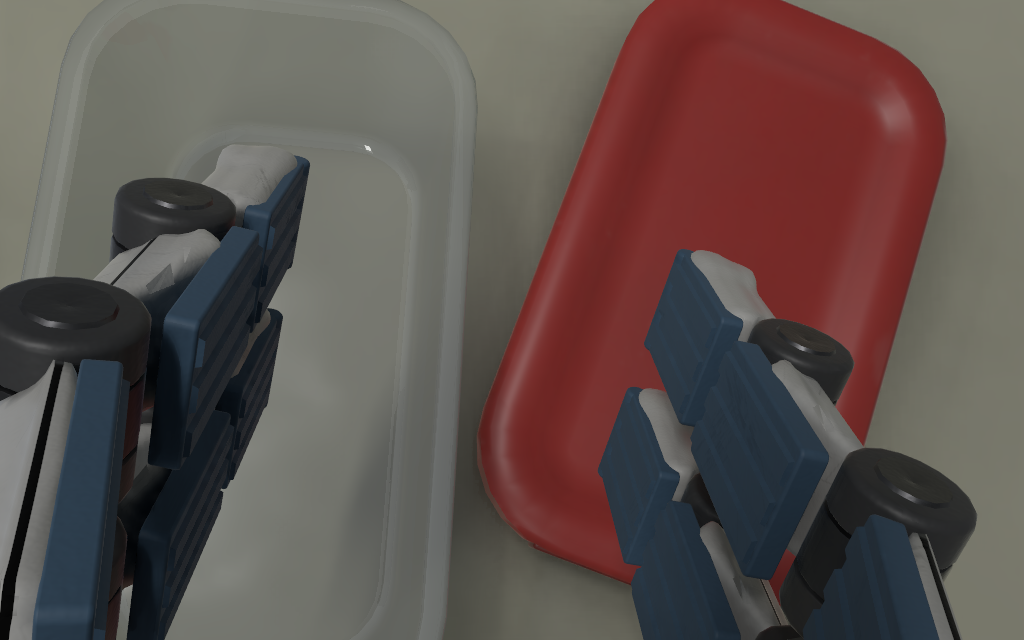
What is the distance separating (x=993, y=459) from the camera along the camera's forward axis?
0.887ft

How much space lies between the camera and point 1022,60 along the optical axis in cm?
30.7

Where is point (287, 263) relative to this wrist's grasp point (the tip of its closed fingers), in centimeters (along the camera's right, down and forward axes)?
(-2.9, -1.8, 0.1)

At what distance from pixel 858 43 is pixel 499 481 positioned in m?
0.16

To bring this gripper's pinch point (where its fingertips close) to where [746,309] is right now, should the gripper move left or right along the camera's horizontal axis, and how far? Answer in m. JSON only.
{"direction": "right", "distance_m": 0.042}

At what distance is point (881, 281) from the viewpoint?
25.5 cm

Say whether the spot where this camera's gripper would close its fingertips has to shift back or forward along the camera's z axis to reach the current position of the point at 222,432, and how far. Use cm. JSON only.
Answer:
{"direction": "back", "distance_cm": 2.1}

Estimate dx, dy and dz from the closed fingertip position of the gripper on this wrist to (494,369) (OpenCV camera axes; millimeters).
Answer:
(2, 4, 110)

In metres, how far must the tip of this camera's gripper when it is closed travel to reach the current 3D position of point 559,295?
0.10

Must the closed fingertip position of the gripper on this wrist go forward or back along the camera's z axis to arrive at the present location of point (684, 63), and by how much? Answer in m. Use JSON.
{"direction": "forward", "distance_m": 0.117}

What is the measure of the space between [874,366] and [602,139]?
9.5 cm

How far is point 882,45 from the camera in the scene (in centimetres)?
26.9

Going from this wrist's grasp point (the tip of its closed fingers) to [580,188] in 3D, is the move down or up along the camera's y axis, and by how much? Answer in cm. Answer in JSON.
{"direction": "up", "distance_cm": 4.5}

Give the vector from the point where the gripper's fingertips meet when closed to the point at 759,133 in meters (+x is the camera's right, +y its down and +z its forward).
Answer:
(0.077, -0.062, 0.115)

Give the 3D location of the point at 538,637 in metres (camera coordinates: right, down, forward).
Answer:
(0.007, 0.082, 0.242)

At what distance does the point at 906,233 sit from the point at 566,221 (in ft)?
0.31

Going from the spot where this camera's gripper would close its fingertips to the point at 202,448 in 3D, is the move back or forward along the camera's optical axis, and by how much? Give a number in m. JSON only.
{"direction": "back", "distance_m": 0.026}

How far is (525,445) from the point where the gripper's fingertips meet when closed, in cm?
9.1

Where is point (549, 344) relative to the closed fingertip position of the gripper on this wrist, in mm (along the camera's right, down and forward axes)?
(17, -3, 93)

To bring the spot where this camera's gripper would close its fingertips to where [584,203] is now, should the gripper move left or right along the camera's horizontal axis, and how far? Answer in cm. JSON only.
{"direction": "right", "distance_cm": 2.7}
